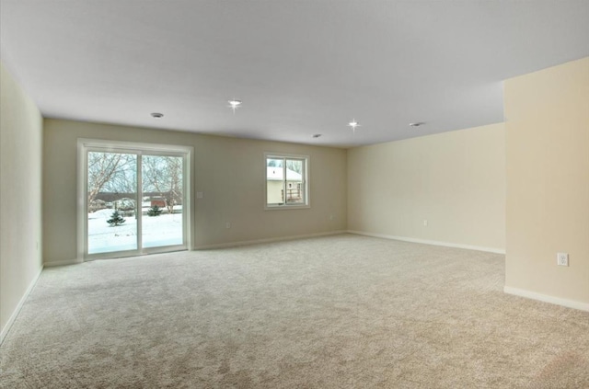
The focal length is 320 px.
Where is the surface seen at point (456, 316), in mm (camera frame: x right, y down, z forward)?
(1407, 1066, 2814)

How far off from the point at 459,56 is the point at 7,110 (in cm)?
394

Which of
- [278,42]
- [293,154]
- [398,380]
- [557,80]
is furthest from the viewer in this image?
[293,154]

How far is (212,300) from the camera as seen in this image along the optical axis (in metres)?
3.30

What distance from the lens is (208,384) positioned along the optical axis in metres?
1.85

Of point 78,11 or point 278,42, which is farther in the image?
point 278,42

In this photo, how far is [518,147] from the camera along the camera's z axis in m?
3.33

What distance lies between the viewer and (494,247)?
568 centimetres

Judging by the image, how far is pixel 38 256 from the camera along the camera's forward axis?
4.40m

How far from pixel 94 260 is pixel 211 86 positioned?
3.69 m

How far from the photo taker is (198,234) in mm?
6254

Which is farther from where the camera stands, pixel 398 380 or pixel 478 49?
pixel 478 49

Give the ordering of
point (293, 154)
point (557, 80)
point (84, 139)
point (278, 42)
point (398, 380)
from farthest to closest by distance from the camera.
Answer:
point (293, 154), point (84, 139), point (557, 80), point (278, 42), point (398, 380)

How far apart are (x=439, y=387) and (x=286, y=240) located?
18.2ft

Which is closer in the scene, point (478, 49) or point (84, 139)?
point (478, 49)

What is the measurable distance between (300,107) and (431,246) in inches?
152

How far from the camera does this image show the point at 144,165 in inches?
228

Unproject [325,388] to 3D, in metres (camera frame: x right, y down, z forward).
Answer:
(0.17, 1.08, 1.80)

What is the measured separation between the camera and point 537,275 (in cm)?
321

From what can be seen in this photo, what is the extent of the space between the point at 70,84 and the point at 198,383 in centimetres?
329

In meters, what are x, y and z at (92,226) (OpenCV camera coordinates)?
(-3.35, 0.53, 5.36)

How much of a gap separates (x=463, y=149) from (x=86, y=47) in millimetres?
6020

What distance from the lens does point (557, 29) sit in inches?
92.8
